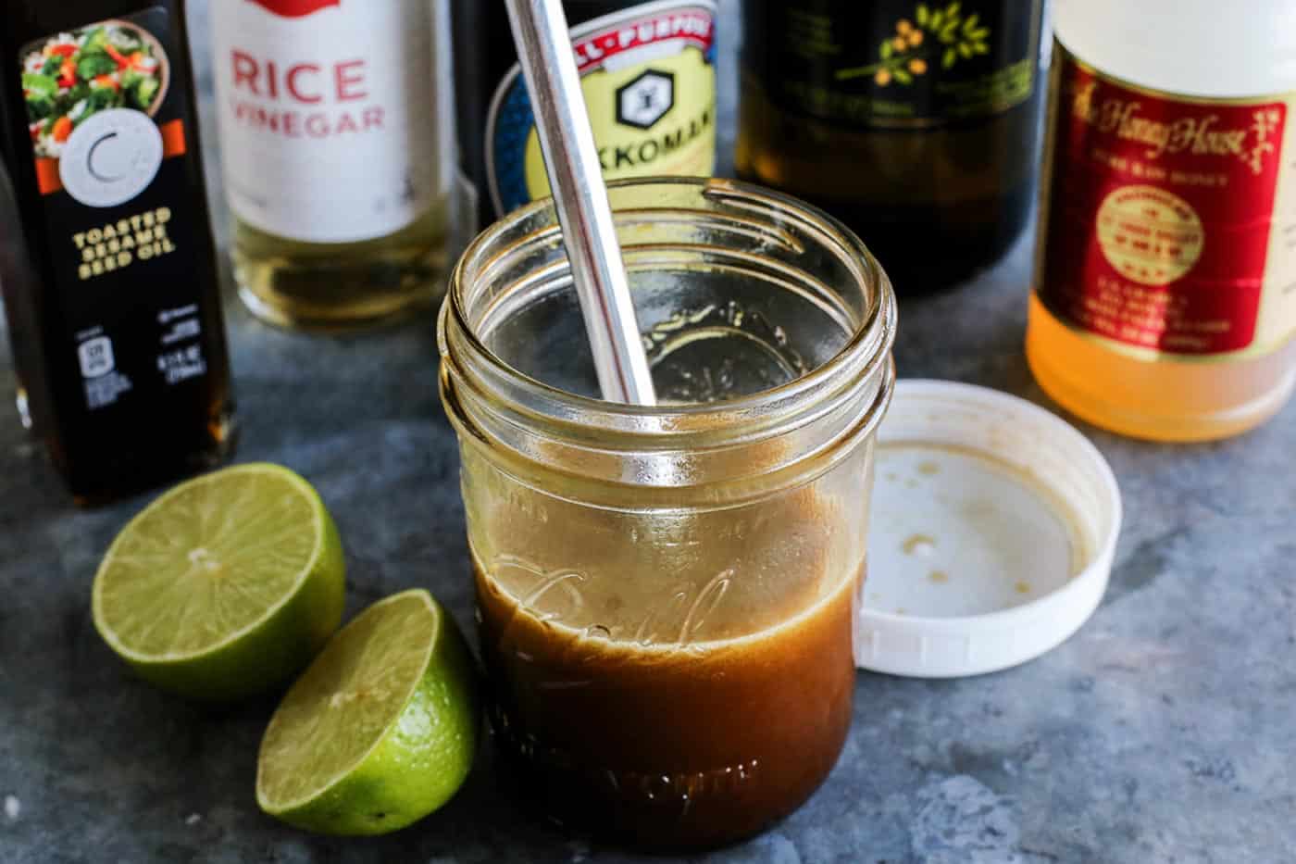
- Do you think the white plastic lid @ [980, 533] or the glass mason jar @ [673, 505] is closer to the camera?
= glass mason jar
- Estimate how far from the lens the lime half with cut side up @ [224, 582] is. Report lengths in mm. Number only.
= 589
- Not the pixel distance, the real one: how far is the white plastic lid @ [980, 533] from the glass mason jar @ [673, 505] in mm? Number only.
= 152
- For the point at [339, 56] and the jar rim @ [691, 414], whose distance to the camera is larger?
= point at [339, 56]
